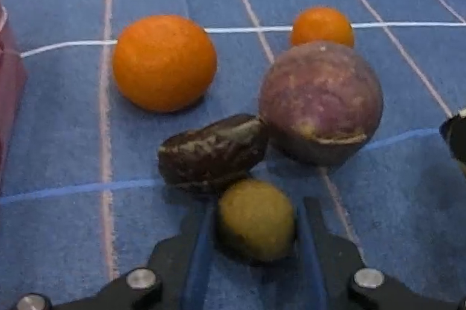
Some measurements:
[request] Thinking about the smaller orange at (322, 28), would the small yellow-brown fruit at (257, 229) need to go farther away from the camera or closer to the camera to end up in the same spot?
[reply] farther
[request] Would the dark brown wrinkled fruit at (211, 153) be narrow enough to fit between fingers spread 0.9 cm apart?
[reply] No
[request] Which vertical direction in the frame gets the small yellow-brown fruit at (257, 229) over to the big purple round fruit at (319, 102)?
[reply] up
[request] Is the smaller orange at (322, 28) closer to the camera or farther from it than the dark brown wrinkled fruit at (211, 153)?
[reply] farther
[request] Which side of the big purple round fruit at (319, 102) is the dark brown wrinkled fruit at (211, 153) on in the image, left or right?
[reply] left
